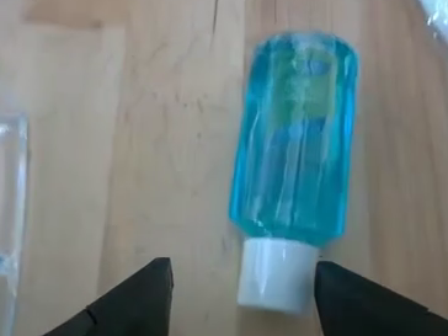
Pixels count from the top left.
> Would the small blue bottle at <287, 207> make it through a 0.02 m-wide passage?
No.
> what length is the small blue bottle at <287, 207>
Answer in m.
Roughly 0.088 m at its longest.
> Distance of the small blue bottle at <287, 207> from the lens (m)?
Estimated at 0.119 m.
